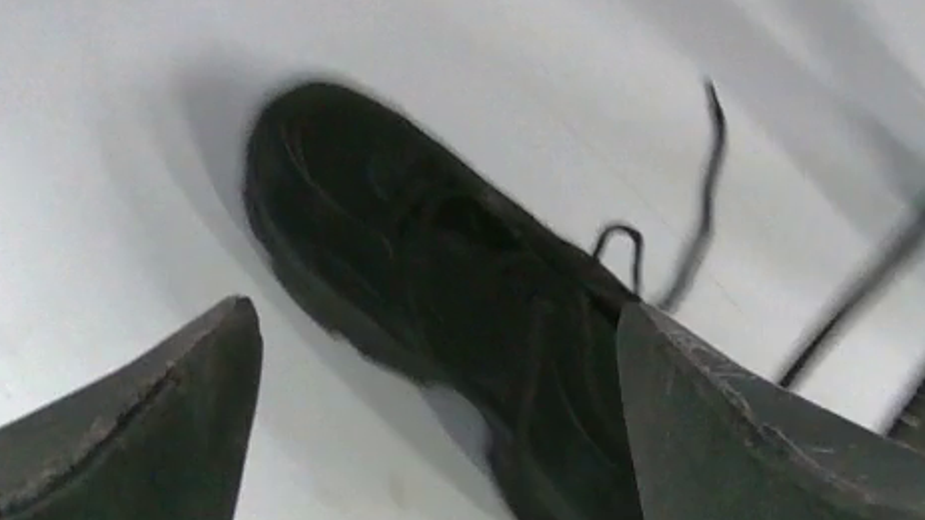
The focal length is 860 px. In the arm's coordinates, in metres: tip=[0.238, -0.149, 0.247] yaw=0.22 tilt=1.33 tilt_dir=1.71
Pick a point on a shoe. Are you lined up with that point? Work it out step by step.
Shoe: pixel (422, 267)
Where the gripper would land, going straight down: (265, 499)
Gap right in the picture ~ 0.047 m
Gap up in the picture ~ 0.082 m
Picture right, in the arm's axes = (cos(yaw), sin(yaw)) = (cos(0.22), sin(0.22)) = (0.976, 0.218)
Picture up, in the arm's axes = (-sin(yaw), cos(yaw)) = (-0.218, 0.976)
Move = gap right * picture right + gap up * picture up = 0.047 * (0.976, 0.218) + 0.082 * (-0.218, 0.976) = (0.028, 0.090) m
Goal = tip + move = (0.238, -0.149) + (0.028, 0.090) = (0.266, -0.059) m
Length of the move = sqrt(0.028**2 + 0.090**2) = 0.094 m
Lined up (within 0.02 m)? 0.094 >= 0.02, so no
